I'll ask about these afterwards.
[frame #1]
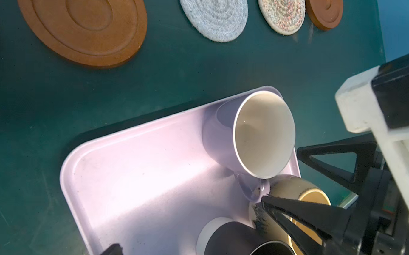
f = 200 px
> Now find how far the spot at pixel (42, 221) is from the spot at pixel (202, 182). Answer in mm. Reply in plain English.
Roughly 165 mm in a straight line.
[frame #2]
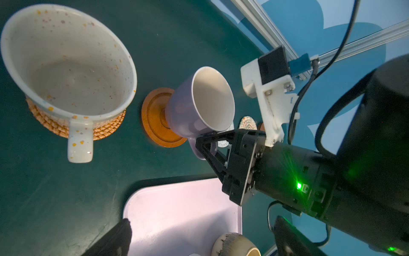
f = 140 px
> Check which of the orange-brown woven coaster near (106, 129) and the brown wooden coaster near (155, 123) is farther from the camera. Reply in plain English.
It would be the brown wooden coaster.
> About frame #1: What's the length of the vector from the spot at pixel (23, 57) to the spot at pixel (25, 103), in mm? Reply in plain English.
Close to 40 mm.
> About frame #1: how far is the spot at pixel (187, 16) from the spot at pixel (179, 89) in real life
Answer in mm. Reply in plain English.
Looks like 88 mm.
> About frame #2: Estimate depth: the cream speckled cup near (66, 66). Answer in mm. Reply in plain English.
The depth is 183 mm.
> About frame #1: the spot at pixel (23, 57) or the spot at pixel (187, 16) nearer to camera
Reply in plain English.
The spot at pixel (23, 57) is the nearer one.
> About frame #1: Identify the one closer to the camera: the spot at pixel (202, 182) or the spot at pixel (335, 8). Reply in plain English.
Should be the spot at pixel (202, 182).
